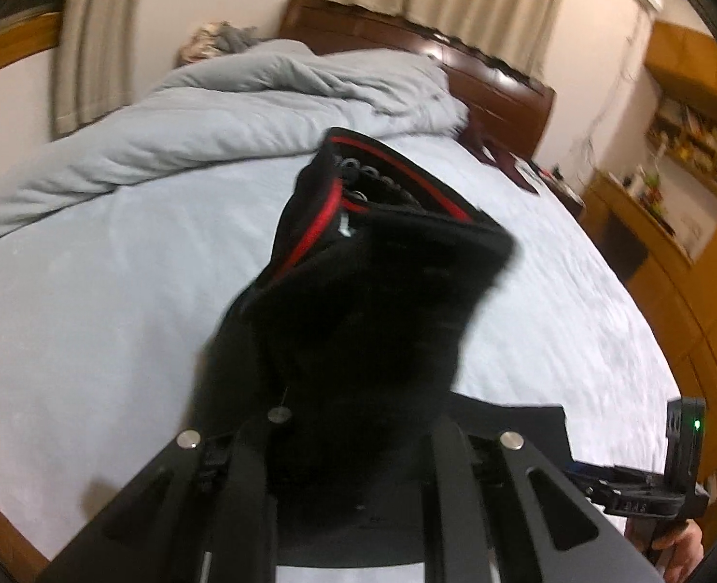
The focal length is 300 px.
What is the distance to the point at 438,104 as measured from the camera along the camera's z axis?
40.49 inches

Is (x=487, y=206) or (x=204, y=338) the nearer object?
(x=204, y=338)

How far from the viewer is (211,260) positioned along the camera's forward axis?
1.143ft

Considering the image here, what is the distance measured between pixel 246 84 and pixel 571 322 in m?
1.10

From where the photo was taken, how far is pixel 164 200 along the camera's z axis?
0.39 metres

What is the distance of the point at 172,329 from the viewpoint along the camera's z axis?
264 mm

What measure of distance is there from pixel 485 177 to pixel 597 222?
1.55 meters

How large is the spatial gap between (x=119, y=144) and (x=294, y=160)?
39.9cm

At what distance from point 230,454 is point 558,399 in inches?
18.32

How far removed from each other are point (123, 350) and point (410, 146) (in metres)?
1.01

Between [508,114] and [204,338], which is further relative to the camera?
[508,114]

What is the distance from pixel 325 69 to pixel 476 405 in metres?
1.02

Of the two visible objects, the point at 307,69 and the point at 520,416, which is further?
the point at 307,69

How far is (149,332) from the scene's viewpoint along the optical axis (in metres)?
0.25

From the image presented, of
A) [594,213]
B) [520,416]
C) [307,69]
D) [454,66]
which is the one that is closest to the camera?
[520,416]

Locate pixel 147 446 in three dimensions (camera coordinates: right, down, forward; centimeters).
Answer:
(-17.7, 13.2, 17.9)

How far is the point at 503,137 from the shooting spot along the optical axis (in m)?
1.58

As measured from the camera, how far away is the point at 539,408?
0.34 m

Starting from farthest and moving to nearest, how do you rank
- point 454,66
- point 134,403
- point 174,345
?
point 454,66 > point 174,345 > point 134,403

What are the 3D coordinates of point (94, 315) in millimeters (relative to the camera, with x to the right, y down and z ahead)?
(-292, 27, 233)

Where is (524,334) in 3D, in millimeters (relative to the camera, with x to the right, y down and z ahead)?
(283, 72, 449)

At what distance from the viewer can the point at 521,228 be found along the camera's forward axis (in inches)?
29.61

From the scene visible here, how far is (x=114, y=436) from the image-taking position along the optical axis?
17.2 cm
